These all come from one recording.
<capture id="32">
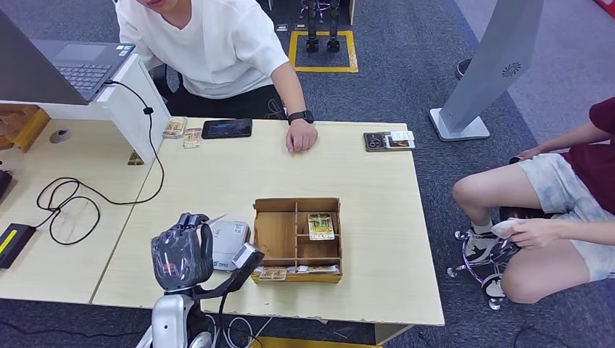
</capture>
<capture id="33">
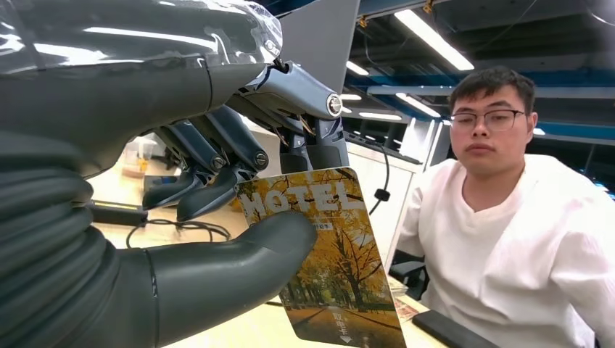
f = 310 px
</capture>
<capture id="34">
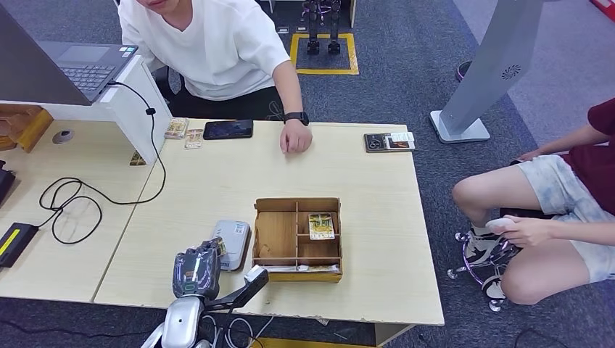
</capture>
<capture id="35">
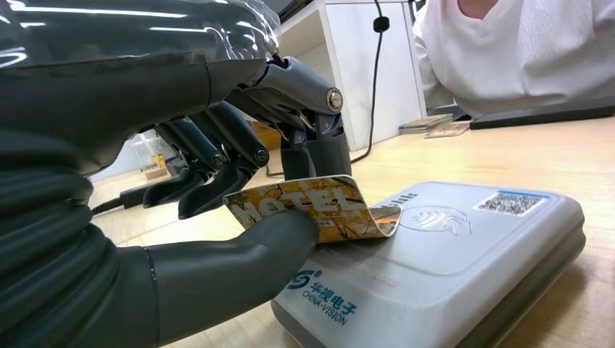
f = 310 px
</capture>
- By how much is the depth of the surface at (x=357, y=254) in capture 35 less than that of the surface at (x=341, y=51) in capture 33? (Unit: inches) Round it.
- 15 inches
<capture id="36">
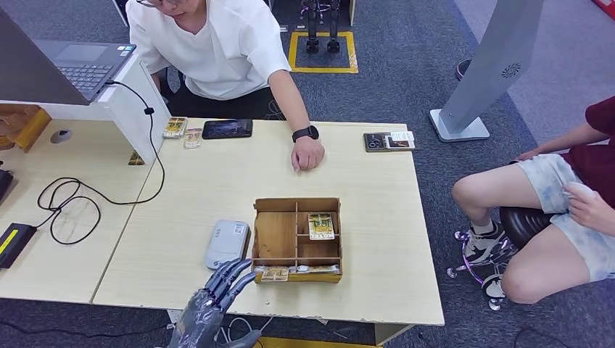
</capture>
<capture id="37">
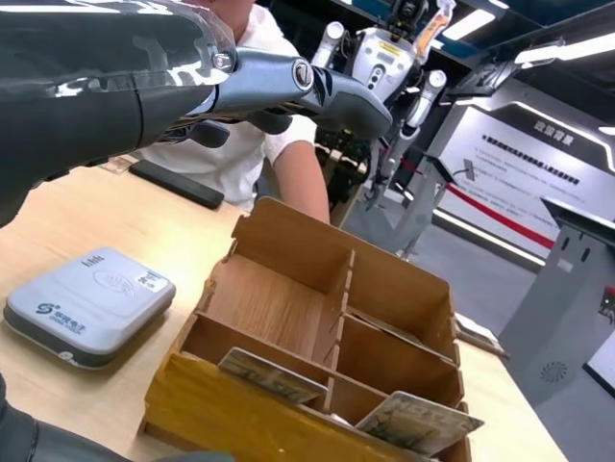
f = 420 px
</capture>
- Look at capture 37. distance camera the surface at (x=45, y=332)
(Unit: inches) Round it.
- ~10 inches
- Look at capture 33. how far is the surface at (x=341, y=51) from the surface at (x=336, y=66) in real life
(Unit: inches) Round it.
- ~1 inch
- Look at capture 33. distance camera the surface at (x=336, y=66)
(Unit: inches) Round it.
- ~20 inches
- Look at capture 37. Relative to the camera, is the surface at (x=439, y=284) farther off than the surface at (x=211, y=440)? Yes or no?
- yes
